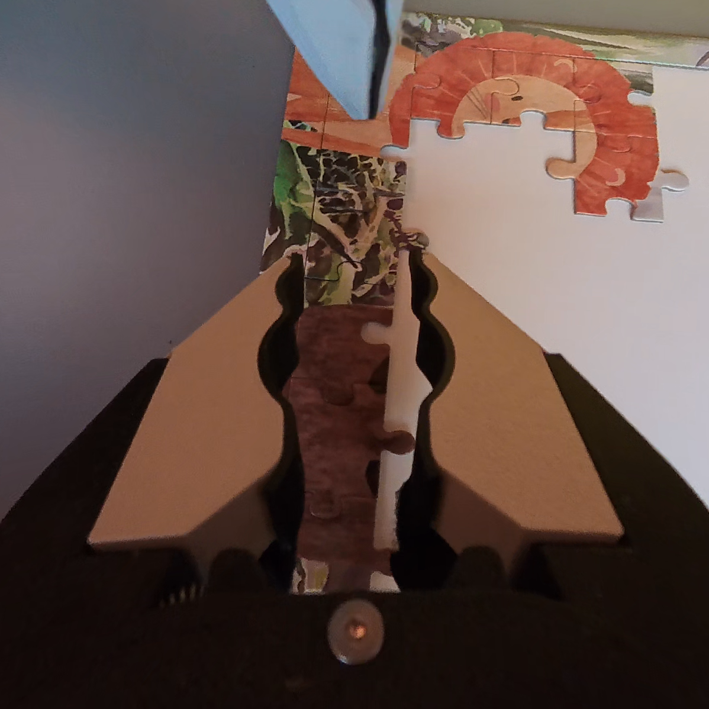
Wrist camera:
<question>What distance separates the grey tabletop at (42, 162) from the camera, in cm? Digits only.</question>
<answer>17.0</answer>
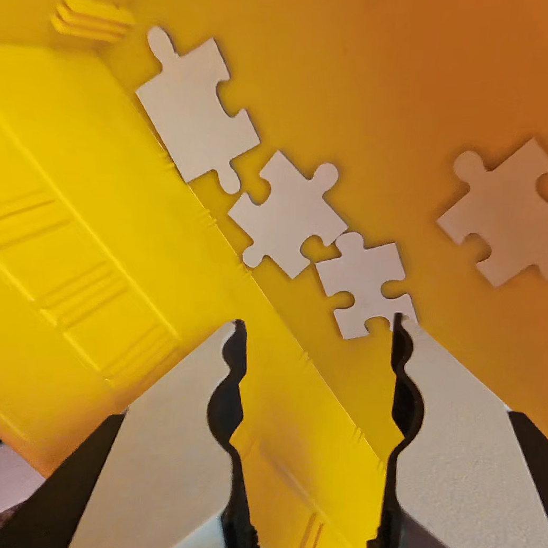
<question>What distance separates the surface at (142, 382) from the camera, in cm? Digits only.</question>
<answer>12.5</answer>
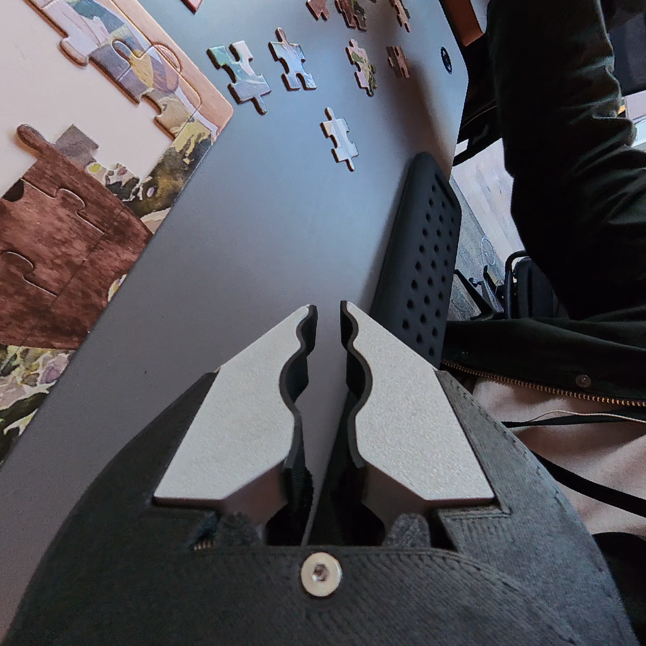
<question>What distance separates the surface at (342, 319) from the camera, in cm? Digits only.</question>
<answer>12.6</answer>
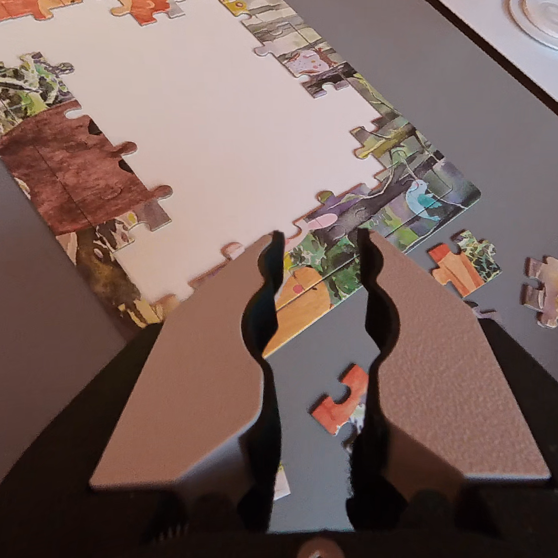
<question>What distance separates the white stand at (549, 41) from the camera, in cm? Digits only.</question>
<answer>33.2</answer>
